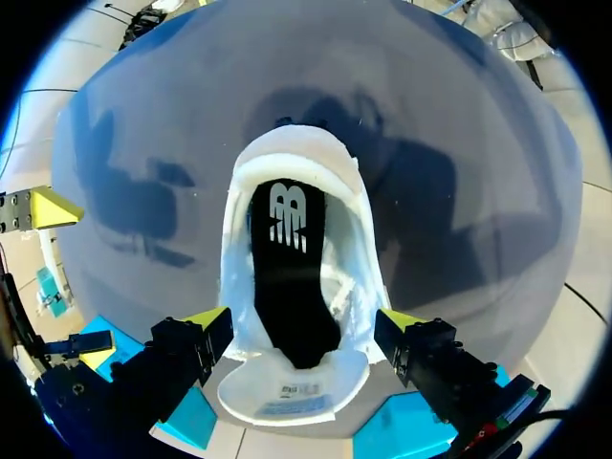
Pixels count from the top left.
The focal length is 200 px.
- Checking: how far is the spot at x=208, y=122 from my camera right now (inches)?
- Around 6.8 in.
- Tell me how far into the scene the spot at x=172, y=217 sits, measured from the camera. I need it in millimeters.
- Looks like 204 mm.
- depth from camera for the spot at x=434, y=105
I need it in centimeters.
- I'd estimate 14.6 cm.
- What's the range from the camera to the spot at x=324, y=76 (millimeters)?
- Depth: 151 mm.
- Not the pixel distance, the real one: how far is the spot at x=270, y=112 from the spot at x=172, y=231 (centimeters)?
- That's roughly 17.6 cm.
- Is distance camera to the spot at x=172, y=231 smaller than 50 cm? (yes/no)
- yes
